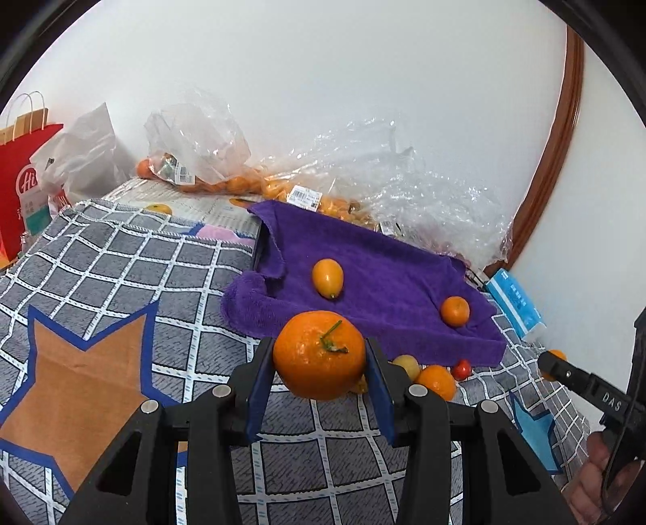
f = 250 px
Operator: Depth of the purple terry towel located at column 398, row 285 from the viewer?
Robot: Its depth is about 33.3 centimeters.
Operator: Estimate the round fruit located at column 319, row 352's real width, not how big it looks in the image.
Robot: 3.9 centimeters
Operator: Which has more distance from the camera: the small red fruit located at column 460, row 370 or the round fruit located at column 319, row 352?
Robot: The small red fruit, by depth.
